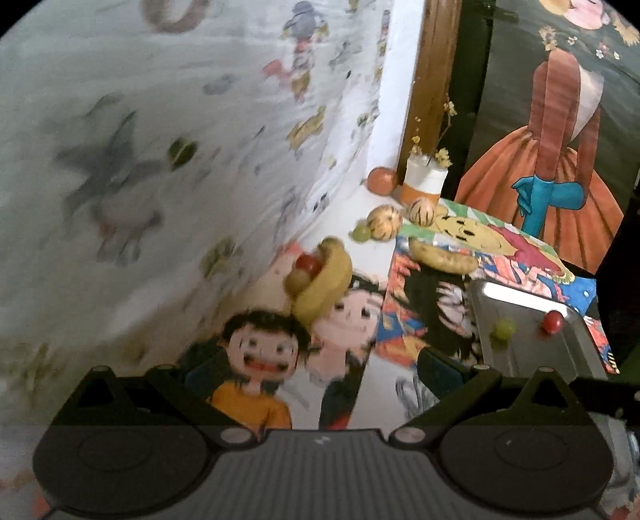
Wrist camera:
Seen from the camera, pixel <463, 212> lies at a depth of 582 mm.
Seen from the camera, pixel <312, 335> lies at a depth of 257 mm.
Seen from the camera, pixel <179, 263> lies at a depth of 147 mm.
